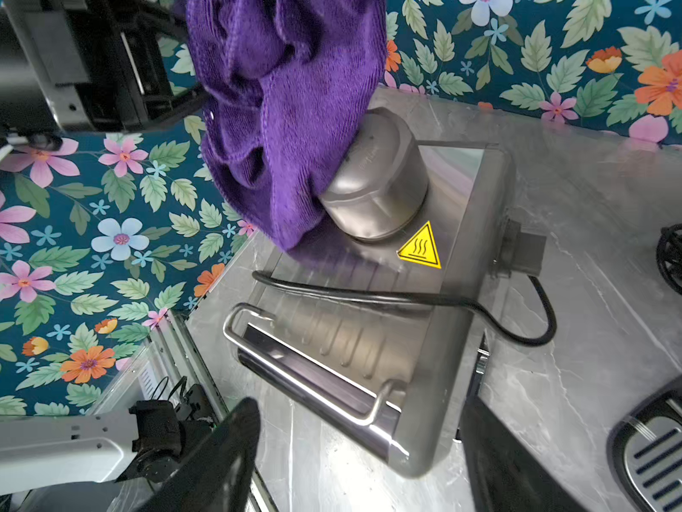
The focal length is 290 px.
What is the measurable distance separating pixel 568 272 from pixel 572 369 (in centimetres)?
11.7

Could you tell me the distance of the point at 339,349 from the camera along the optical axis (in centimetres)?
18.6

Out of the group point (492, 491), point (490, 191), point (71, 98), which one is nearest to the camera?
point (492, 491)

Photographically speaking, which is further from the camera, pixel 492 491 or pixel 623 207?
pixel 623 207

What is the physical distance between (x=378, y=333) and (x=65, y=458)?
410 millimetres

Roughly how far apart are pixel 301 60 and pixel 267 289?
15.2 cm

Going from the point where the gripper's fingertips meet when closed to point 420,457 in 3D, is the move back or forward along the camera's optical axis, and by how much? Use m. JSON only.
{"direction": "forward", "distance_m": 0.051}

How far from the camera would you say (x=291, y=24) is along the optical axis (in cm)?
15.1

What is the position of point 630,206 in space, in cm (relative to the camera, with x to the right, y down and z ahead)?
(39.5, -6.3, 37.5)

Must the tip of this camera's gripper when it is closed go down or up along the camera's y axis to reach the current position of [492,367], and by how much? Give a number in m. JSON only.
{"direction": "down", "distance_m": 0.088}

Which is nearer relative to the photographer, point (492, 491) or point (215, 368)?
point (492, 491)

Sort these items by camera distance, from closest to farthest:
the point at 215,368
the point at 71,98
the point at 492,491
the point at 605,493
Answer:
the point at 492,491, the point at 71,98, the point at 605,493, the point at 215,368

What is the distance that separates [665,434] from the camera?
0.27 meters

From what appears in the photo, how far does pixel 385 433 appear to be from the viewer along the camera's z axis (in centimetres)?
15.6

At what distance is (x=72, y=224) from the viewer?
54.0 cm

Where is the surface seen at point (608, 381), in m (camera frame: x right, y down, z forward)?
(0.305, 0.133, 0.319)

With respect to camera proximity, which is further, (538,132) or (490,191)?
(538,132)

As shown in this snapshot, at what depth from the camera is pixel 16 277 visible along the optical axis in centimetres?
52.7

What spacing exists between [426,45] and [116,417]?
2.485 ft

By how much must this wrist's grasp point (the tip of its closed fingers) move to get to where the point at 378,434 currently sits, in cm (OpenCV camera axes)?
(1.6, 4.1, 6.1)

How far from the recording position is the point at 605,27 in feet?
1.11

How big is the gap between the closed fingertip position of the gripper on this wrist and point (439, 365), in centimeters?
7.8

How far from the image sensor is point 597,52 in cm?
36.3

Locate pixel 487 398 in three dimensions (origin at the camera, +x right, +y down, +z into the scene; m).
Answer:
(0.188, 0.169, 0.365)

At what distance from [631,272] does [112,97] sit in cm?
53.4

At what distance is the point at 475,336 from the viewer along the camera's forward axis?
0.18 m

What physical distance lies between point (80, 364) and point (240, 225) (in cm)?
44.1
